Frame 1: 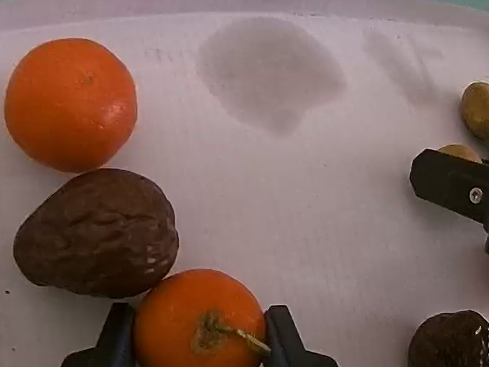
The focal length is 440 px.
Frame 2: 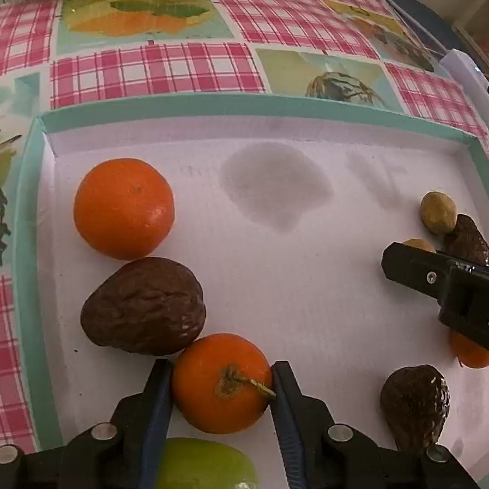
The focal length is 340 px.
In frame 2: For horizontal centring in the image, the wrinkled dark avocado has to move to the right.
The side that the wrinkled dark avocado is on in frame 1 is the left.
